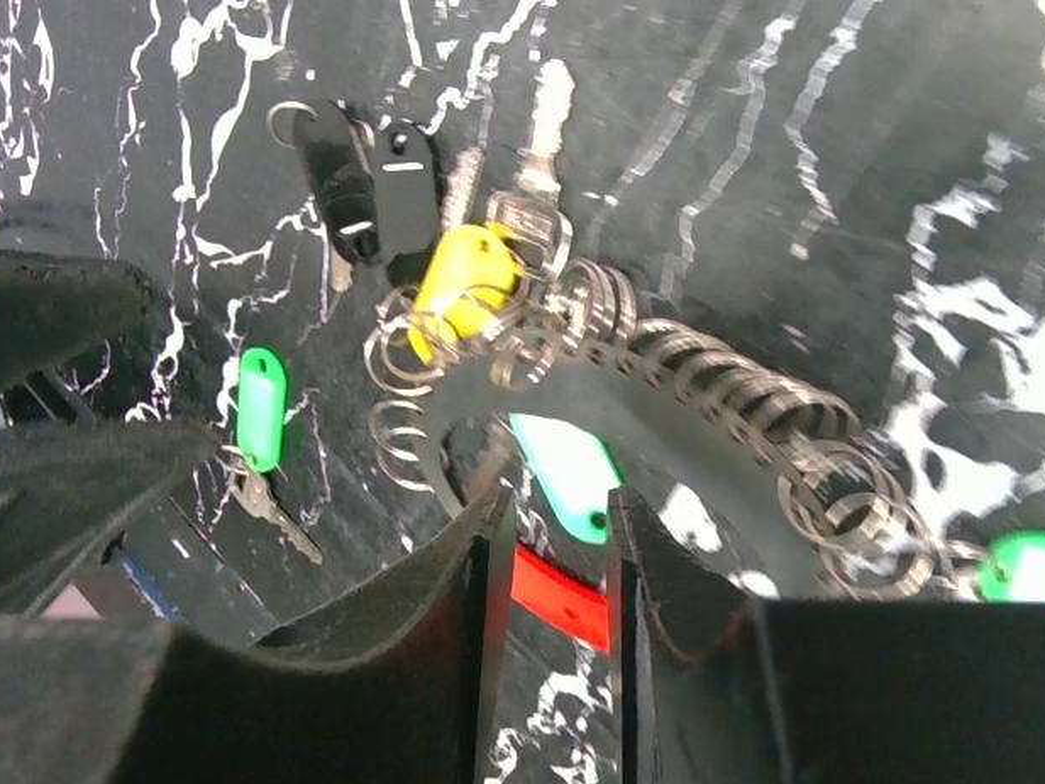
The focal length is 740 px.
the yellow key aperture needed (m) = 0.022
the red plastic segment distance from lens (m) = 0.220
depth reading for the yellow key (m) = 0.198
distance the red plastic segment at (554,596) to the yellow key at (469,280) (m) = 0.096
